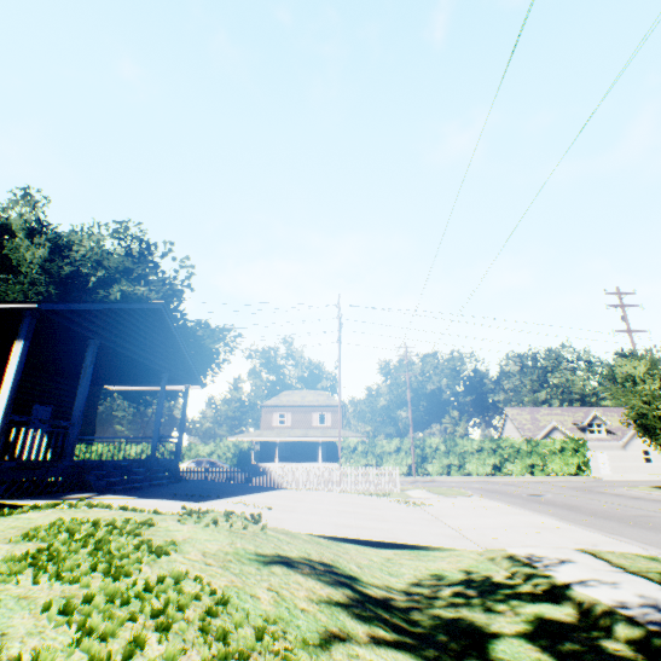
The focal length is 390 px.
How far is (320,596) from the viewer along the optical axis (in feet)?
13.2

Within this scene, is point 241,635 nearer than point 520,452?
Yes

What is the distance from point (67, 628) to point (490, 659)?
3463 mm

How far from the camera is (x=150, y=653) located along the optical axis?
248cm

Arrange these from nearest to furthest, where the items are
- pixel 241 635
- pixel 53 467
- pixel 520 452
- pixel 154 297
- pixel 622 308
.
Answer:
pixel 241 635 < pixel 53 467 < pixel 622 308 < pixel 520 452 < pixel 154 297

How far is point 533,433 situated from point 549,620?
47.7m

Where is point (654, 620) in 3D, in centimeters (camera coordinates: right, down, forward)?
(344, 308, 422)

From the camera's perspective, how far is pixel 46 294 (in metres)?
52.1

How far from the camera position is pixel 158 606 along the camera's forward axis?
122 inches

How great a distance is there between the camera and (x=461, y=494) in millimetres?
18037

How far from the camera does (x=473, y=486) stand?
2436 cm

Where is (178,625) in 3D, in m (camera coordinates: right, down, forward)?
(-1.09, 2.11, 2.87)

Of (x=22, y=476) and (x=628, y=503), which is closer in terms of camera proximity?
(x=22, y=476)

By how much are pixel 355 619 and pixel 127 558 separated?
2.23m

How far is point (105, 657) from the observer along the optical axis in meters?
2.35

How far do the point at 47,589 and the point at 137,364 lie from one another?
41.9 feet

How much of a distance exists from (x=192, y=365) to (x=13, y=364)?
29.7 ft

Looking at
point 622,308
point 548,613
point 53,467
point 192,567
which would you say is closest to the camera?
point 192,567

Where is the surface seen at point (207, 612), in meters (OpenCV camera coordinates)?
(-0.96, 2.20, 3.13)

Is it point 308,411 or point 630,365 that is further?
point 308,411

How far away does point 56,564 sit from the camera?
12.3 feet

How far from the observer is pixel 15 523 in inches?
221

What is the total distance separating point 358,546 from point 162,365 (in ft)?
37.8
